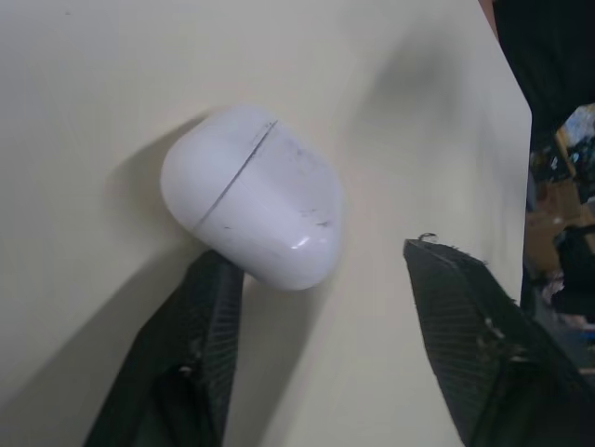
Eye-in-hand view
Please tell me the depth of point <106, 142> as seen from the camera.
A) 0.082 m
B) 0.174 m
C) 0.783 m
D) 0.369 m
A)
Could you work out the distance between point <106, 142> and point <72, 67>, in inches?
0.7 in
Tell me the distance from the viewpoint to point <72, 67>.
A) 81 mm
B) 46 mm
A)
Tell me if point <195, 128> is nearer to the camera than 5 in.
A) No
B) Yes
B)
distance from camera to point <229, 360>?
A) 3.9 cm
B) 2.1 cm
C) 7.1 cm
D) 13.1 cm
C)
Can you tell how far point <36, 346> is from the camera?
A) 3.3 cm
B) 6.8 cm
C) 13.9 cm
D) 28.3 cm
B)
